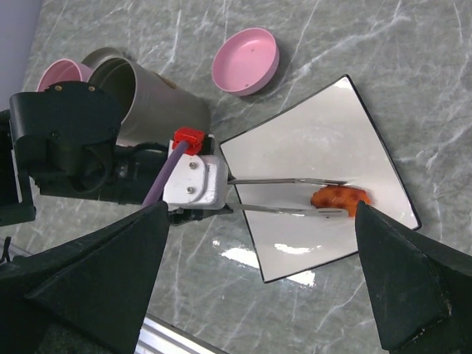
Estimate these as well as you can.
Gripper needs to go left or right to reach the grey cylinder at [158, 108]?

Left

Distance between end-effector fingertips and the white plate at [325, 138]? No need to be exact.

Approximately 31 centimeters

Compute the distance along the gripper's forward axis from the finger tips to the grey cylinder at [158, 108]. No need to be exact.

Approximately 26 centimeters

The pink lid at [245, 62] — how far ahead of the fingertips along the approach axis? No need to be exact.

Approximately 38 centimeters

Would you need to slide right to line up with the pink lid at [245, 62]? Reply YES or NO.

NO

